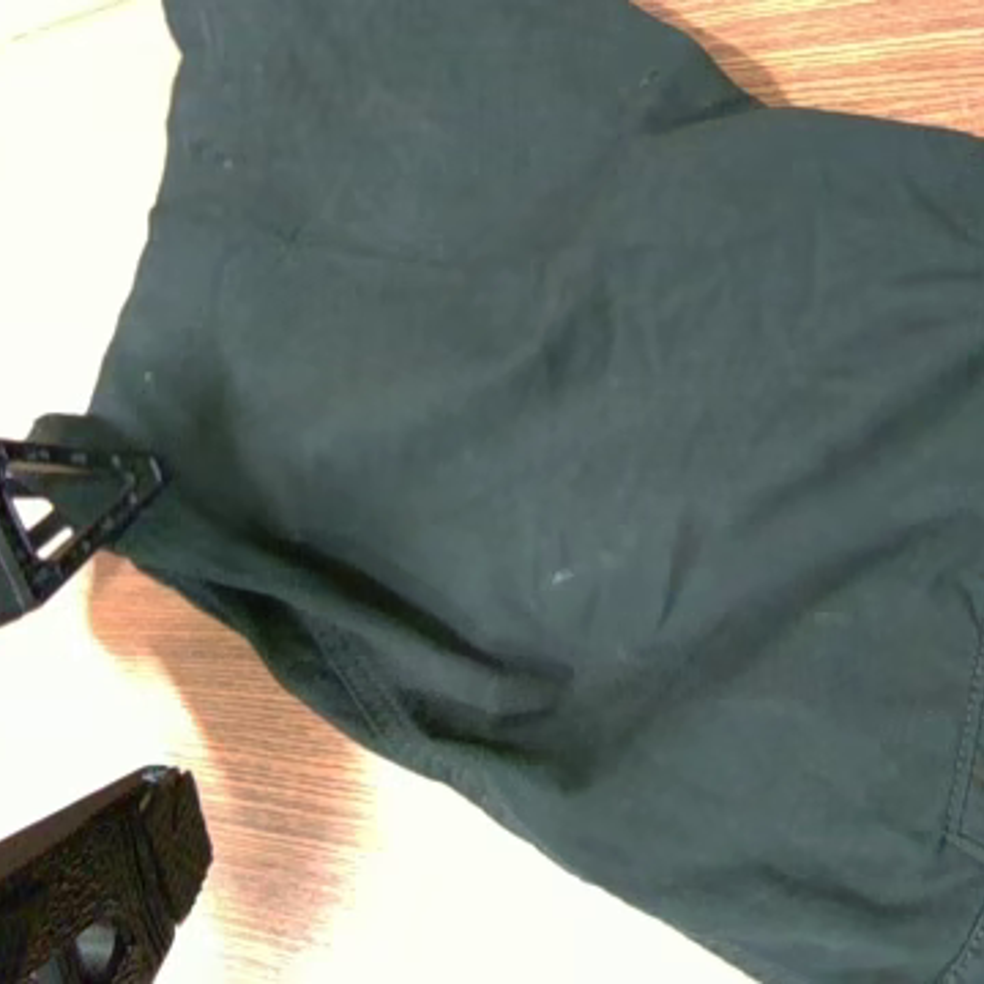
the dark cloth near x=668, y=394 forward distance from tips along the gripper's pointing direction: 213 millimetres
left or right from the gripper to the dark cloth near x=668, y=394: right
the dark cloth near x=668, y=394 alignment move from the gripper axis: 18 millimetres to the right / 24 millimetres down
